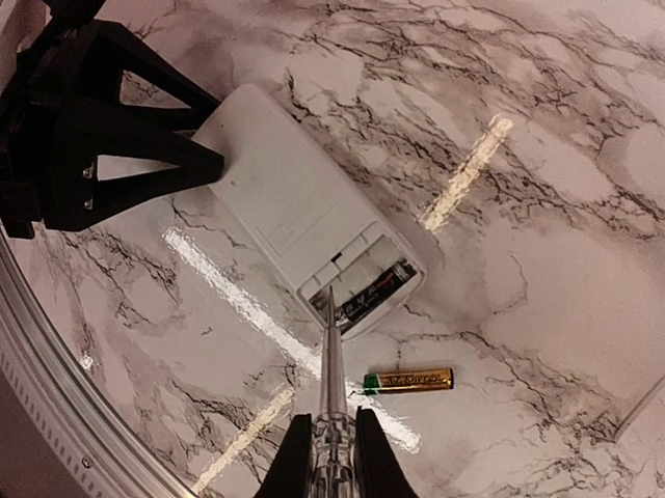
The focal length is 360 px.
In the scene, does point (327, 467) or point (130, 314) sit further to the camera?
point (130, 314)

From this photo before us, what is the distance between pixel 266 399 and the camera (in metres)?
0.18

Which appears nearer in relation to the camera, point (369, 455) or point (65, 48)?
point (369, 455)

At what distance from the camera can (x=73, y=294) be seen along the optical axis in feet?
0.72

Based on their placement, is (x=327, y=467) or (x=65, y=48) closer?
(x=327, y=467)

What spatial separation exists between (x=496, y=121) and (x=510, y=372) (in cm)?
12.2

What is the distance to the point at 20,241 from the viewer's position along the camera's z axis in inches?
9.49

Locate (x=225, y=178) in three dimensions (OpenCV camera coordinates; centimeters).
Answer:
(-4.7, -3.2, 16.7)

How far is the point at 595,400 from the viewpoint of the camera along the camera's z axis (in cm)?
13.7

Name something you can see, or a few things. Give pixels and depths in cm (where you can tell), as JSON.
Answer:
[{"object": "clear-handled screwdriver", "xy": [333, 394]}, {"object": "orange-gold battery", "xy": [408, 381], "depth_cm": 15.6}, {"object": "white remote control", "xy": [291, 213], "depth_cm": 15.8}, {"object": "dark battery", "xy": [376, 288], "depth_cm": 15.3}]

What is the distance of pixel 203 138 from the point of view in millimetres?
170

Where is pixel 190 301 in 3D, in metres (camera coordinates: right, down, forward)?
(-0.076, 0.031, 0.192)

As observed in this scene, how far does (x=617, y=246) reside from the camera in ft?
0.45

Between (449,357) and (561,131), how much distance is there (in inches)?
4.90

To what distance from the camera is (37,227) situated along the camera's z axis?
233 mm

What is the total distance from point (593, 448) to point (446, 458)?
0.09 metres

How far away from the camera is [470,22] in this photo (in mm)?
154

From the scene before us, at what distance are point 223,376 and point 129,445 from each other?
0.12 metres
